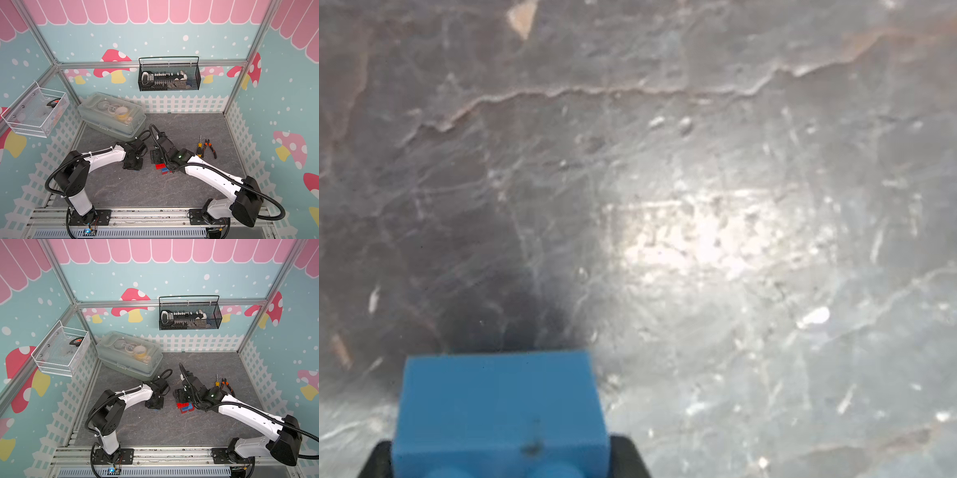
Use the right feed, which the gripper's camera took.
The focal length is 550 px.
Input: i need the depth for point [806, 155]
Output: 10.3 cm
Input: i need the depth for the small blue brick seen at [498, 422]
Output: 8.6 cm
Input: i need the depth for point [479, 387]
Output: 9.2 cm
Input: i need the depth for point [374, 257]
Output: 9.0 cm
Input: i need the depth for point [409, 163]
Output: 8.4 cm
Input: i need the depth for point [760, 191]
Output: 10.4 cm
